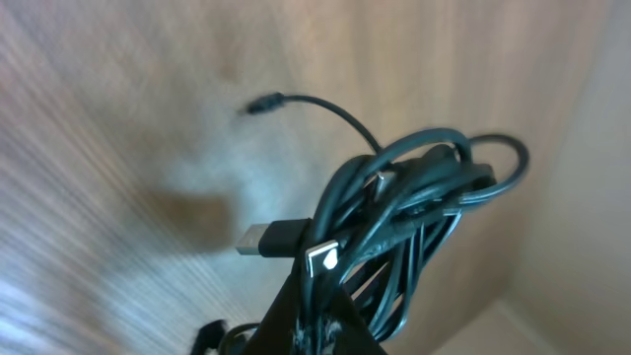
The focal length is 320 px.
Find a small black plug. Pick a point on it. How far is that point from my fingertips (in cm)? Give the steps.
Where the fingertips would meet: at (313, 291), depth ≈ 9.5 cm
Small black plug: at (268, 103), depth ≈ 22.1 cm
Forward = object depth - fingertip depth = 22.1 - 9.5 = 12.6 cm
Right of the fingertips ≈ -3.2 cm
Down from the fingertips ≈ -8.6 cm
Total distance = √(forward² + right² + down²) = √(12.6² + (-3.2)² + (-8.6)²) = 15.6 cm
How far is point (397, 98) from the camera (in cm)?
28.1
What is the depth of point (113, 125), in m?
0.180
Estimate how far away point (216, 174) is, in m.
0.230
